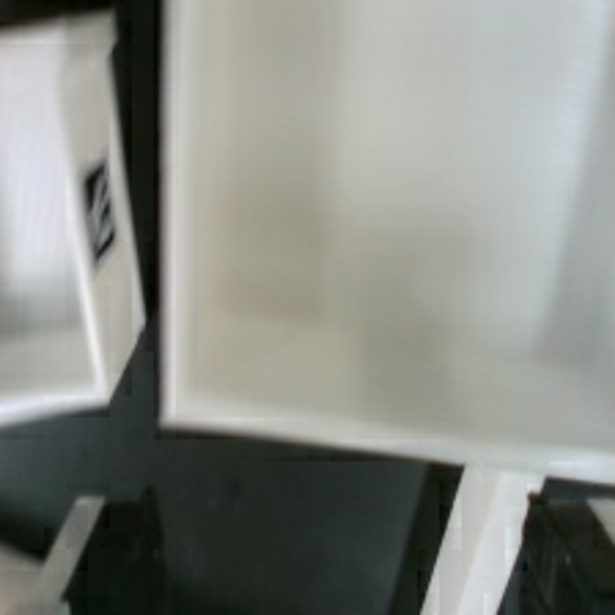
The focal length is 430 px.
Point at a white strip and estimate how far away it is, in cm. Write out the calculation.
Position in the image: (495, 536)
Endpoints: (446, 533), (514, 555)
Size in the image = √((514 - 446)² + (555 - 533)²) = 71 px
Actual size ≈ 3.8 cm
Distance from the camera = focal length × actual size / size in the image = 430 × 3.8 / 71 = 23.0 cm
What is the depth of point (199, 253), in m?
0.218
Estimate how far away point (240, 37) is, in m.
0.194
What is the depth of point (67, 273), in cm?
22.0
